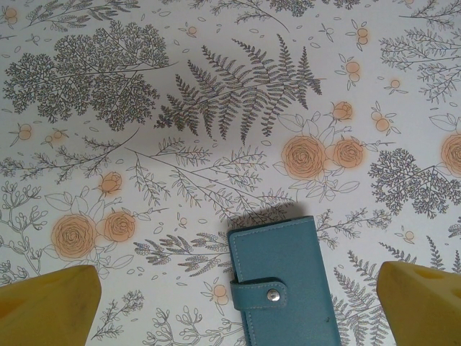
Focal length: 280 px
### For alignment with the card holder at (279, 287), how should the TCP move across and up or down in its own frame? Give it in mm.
The gripper should go 34 millimeters right and 103 millimeters down.

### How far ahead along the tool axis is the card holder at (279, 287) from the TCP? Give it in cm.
Estimated 8.7 centimeters.

